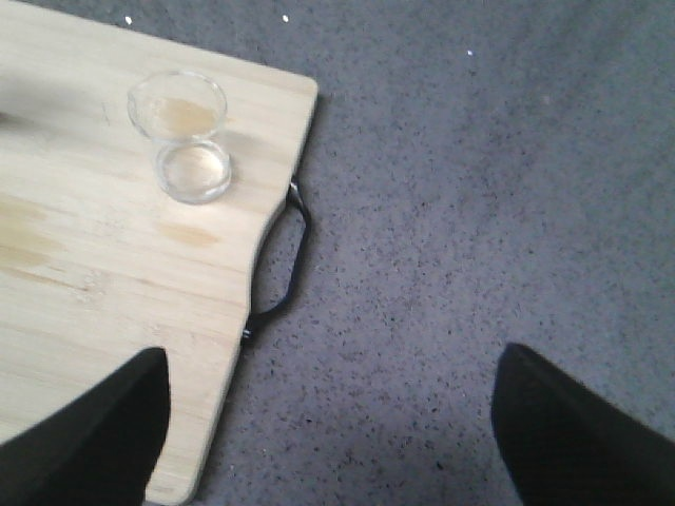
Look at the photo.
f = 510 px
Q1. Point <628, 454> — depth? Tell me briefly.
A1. The z-distance from the camera to point <628, 454> is 74mm.

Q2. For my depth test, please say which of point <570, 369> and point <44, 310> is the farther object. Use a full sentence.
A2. Out of point <570, 369> and point <44, 310>, the one further from the camera is point <570, 369>.

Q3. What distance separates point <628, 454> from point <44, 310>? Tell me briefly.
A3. Measured point to point, point <628, 454> and point <44, 310> are 271mm apart.

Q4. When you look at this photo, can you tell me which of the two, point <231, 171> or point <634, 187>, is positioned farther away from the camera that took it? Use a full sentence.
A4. Comparing point <231, 171> with point <634, 187>, the object at greater depth is point <634, 187>.

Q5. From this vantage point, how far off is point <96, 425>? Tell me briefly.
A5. The camera is separated from point <96, 425> by 83mm.

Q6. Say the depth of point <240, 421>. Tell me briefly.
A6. The camera's distance to point <240, 421> comes out to 269mm.

